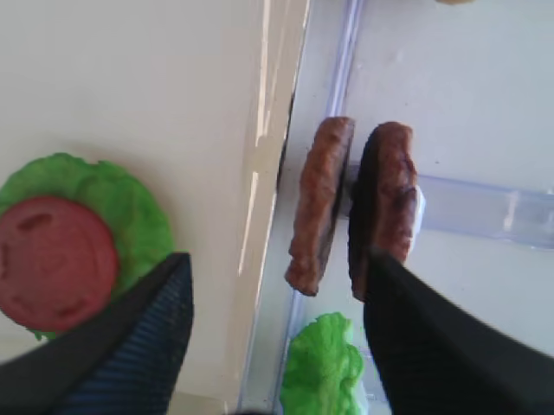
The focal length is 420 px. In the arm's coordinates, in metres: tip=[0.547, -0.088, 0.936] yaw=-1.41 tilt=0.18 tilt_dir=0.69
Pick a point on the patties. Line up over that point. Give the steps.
Patties: pixel (318, 203)
Spot straight below the gripper: (290, 220)
Error right in the picture ≈ 0.012 m
Error up in the picture ≈ 0.009 m
Picture right, in the arm's axes = (cos(yaw), sin(yaw)) = (cos(-1.41), sin(-1.41)) = (0.160, -0.987)
Picture up, in the arm's axes = (-sin(yaw), cos(yaw)) = (0.987, 0.160)
Move = error right · picture right + error up · picture up = 0.012 · (0.160, -0.987) + 0.009 · (0.987, 0.160) = (0.011, -0.010) m
Goal = tip + move = (0.547, -0.088) + (0.011, -0.010) = (0.558, -0.098) m
Length of the move = √(0.011² + (-0.010)²) = 0.015 m
Lined up already (within 0.02 m)? 0.015 < 0.02, so yes
